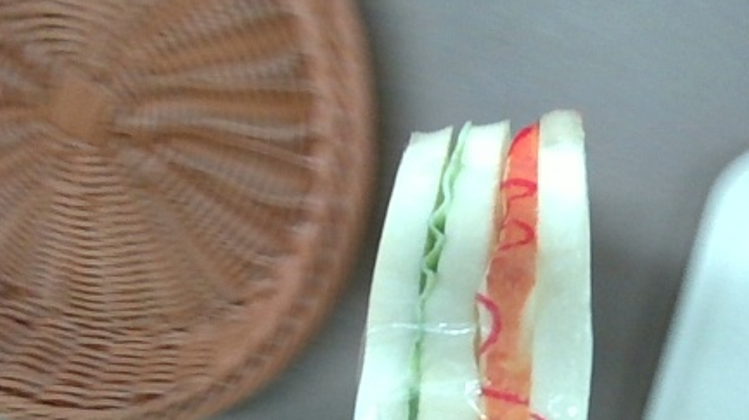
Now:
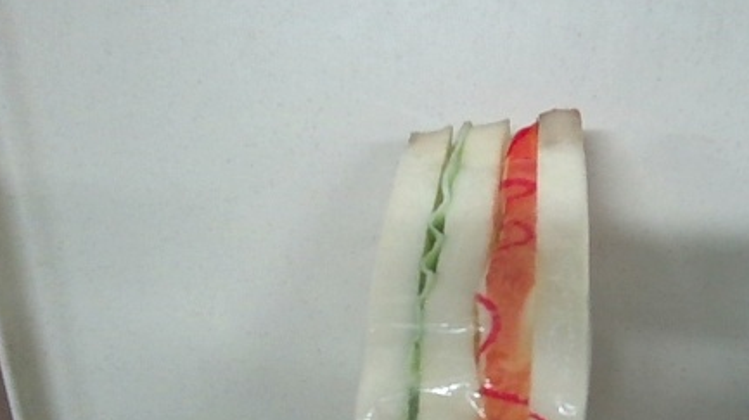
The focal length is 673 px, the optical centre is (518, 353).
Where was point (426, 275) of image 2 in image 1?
moved
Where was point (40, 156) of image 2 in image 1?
[720, 304]
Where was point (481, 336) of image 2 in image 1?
moved
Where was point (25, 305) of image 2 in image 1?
[660, 392]
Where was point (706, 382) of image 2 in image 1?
out of view
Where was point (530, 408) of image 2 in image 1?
moved
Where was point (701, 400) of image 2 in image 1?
out of view
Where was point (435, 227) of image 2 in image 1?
moved
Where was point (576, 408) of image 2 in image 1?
moved
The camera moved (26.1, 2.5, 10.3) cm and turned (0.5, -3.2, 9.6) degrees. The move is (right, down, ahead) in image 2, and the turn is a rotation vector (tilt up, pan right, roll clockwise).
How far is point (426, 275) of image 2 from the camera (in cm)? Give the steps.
In image 1: it moved, so can't triangulate
Estimated depth ≈ 14.6 cm
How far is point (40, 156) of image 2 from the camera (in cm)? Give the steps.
In image 1: (720, 304)
Lens distortion: small
Corrected for the turn = (720, 304) rotated by (-0.5, 3.2, -9.6) degrees = (751, 272)
Parallax in x = 751 − 40 = 711 px
Pixels from centre = 751 − 518 = 233 px
Depth = (focal length × move right − pixels from centre × move ahead) / parallax = (673 × 26.1 − 233 × 10.3) / 711 = (17565.3 − 2399.9) / 711 = 15165.4 / 711 = 21.3 cm
